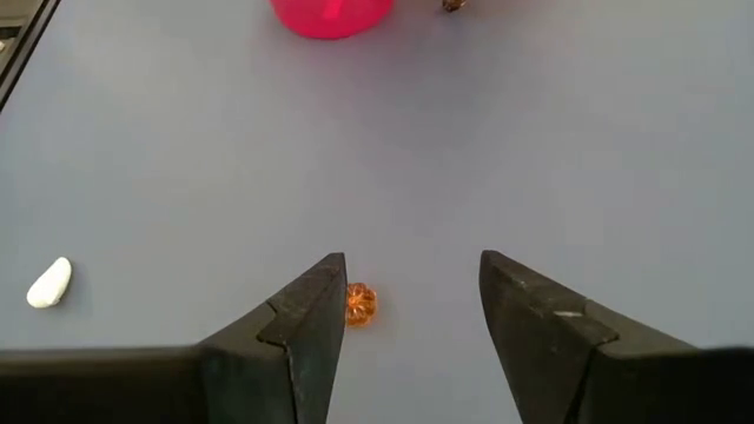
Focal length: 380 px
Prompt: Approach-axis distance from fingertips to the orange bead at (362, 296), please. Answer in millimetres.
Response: About 77mm.

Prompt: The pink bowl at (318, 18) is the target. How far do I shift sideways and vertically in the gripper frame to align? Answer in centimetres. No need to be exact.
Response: You'd move 5cm left and 9cm up.

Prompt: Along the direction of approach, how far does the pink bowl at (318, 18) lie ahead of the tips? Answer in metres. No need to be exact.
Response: Around 0.21m forward.

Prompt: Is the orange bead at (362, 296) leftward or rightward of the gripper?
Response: It's left for the orange bead at (362, 296).

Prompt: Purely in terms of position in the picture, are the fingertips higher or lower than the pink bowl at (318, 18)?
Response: The fingertips are lower in the picture.

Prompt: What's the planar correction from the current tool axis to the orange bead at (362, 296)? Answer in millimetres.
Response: Move 16mm left and 56mm down.

